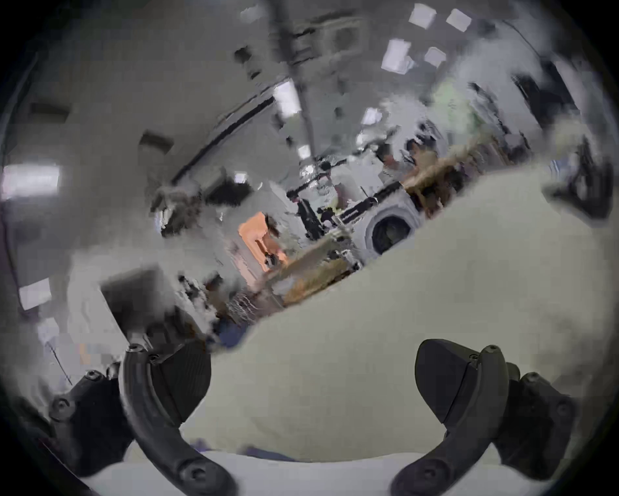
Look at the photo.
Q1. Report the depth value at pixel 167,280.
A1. 3.84 m

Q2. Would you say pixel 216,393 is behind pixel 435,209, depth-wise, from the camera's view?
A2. nope

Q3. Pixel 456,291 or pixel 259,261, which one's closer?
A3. pixel 456,291

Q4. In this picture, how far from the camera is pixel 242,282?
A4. 5.85 m

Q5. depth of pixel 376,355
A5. 0.33 m

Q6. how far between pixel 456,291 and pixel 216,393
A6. 0.75 m

